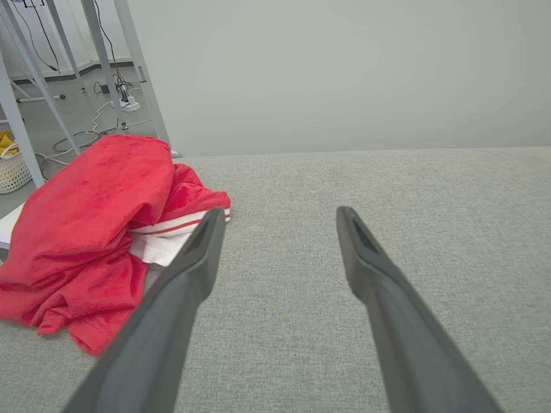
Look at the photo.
**Question:** Work out how far the surface at 267,84 is from the camera's viewpoint. No need to be exact. Answer in a sentence.
**Answer:** The estimated depth of the surface at 267,84 from the camera is 597 millimeters.

**Question:** Work out how far the garment seen at 92,229 is from the camera's viewpoint. No need to be exact. Answer in a sentence.
**Answer:** The estimated depth of the garment seen at 92,229 from the camera is 223 millimeters.

**Question:** Work out how far the surface at 72,26 is from the camera's viewpoint. No need to be exact. Answer in a sentence.
**Answer:** The estimated depth of the surface at 72,26 from the camera is 2366 millimeters.

**Question:** Work out how far the surface at 135,158 is from the camera's viewpoint. No need to be exact. Answer in a sentence.
**Answer:** The estimated depth of the surface at 135,158 from the camera is 290 millimeters.

**Question:** Work out how far the surface at 291,203 is from the camera's viewpoint. No need to be exact. Answer in a sentence.
**Answer:** The estimated depth of the surface at 291,203 from the camera is 335 millimeters.

**Question:** Work out how far the surface at 346,199 is from the camera's viewpoint. No need to be exact. Answer in a sentence.
**Answer:** The estimated depth of the surface at 346,199 from the camera is 334 millimeters.

**Question:** Say the depth of the surface at 289,366. No need to be exact. Answer in a sentence.
**Answer:** Measured from the camera, the surface at 289,366 is 204 millimeters away.

**Question:** Let me know the depth of the surface at 437,306. No need to be exact. Answer in a sentence.
**Answer:** The z-distance from the camera to the surface at 437,306 is 228 millimeters.

